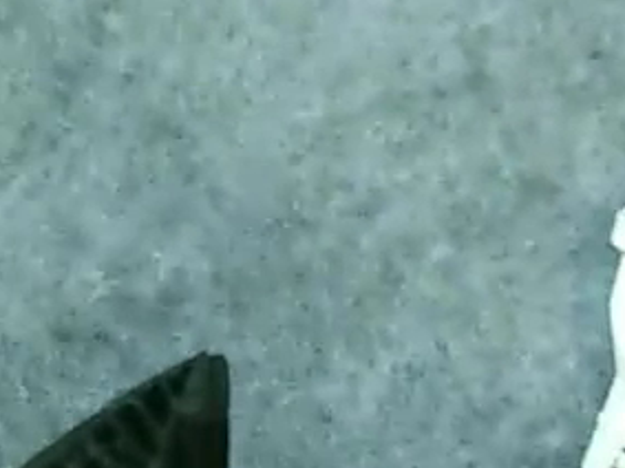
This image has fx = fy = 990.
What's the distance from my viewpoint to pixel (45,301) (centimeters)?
Maybe 18.1 cm.
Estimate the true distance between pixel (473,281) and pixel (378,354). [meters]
0.020 m
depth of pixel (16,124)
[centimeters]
Around 17.8 cm.
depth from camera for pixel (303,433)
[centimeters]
Somewhere near 16.5 cm.
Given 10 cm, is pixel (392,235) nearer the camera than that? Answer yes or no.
no
